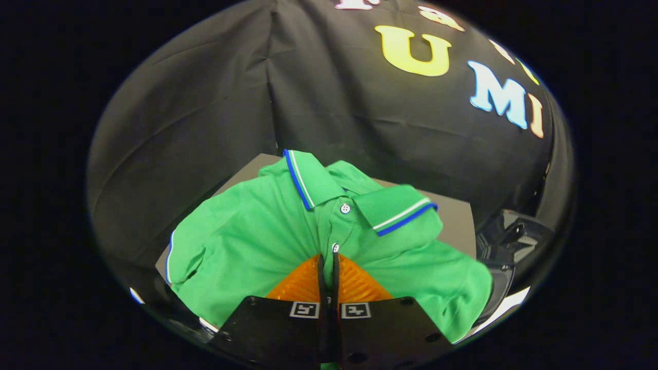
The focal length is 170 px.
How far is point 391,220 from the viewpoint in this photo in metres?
0.14

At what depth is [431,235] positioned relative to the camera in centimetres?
13.9

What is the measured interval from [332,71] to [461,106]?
56.4cm

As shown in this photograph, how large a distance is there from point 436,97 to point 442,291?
29.21 inches

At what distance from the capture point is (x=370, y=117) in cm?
64.5

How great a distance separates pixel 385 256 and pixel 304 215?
9.3cm

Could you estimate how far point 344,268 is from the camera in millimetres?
117

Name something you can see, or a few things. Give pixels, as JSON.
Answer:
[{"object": "washing machine", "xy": [506, 246]}, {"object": "black cloth booth wall", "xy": [205, 103]}, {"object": "green polo shirt", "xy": [246, 246]}, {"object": "white strip", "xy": [506, 303]}]

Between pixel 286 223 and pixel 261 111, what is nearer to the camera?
pixel 286 223

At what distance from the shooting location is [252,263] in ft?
0.44

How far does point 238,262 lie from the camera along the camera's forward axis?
13.1cm

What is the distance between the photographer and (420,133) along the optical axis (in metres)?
0.62

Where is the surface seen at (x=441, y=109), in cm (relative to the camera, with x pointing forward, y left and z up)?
(51.0, -44.5, 39.1)

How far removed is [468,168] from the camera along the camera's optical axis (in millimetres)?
608

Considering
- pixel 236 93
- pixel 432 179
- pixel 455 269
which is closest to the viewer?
pixel 455 269

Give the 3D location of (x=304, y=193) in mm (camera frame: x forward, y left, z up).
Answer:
(177, 32, -2)

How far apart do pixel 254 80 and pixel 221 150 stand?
14.52 inches
